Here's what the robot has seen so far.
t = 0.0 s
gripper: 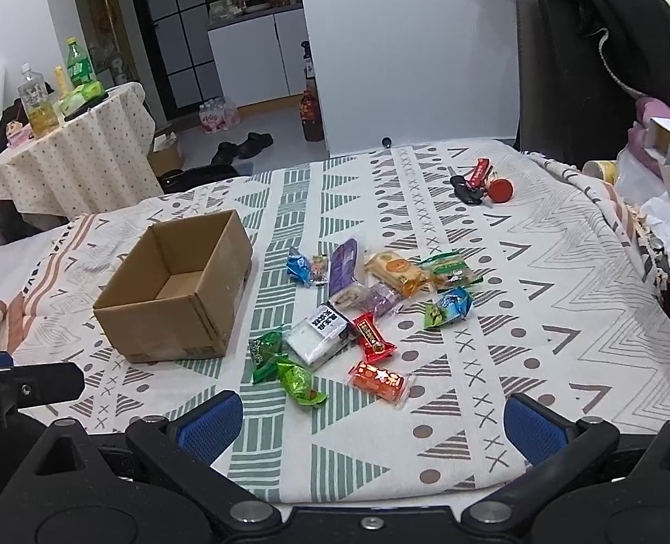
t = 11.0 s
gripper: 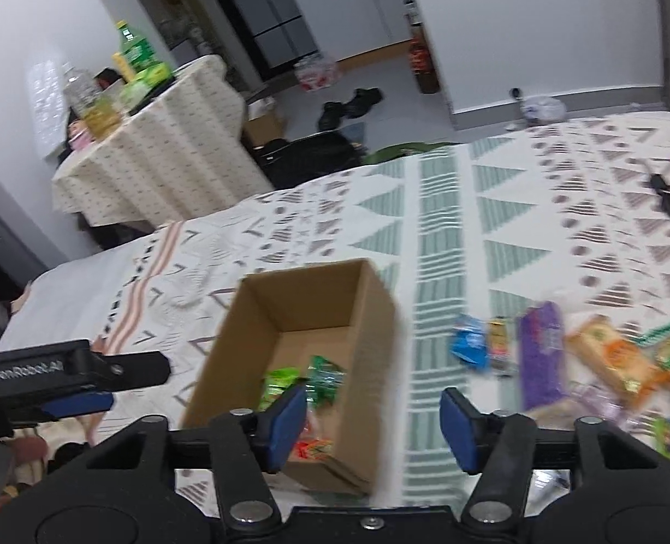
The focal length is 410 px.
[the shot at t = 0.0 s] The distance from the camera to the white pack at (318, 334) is 17.9 inches.
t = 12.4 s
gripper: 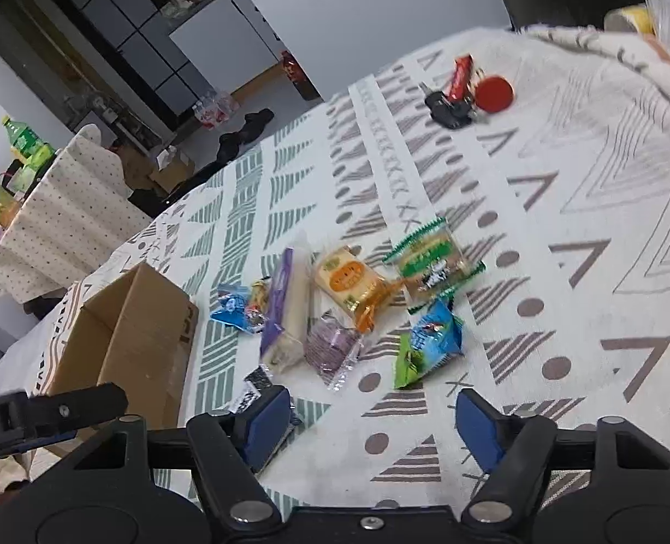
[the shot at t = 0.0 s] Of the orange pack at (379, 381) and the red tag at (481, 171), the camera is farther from the red tag.
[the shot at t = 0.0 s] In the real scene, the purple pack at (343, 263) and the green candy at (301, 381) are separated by 7.4 inches, point to point.
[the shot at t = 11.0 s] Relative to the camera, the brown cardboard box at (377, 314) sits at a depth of 15.0 inches.
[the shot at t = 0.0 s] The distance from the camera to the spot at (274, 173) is 34.9 inches.
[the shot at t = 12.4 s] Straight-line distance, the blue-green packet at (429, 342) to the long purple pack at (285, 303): 5.4 inches.
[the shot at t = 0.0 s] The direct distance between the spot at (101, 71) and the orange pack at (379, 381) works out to 137.4 inches.
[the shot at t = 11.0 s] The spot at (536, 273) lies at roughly 16.1 inches from the camera.
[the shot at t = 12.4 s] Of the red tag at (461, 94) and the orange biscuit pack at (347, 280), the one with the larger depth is the red tag.
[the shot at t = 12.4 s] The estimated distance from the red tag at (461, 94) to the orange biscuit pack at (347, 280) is 10.7 inches.
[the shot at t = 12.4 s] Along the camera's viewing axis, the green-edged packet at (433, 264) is 11.7 inches out.
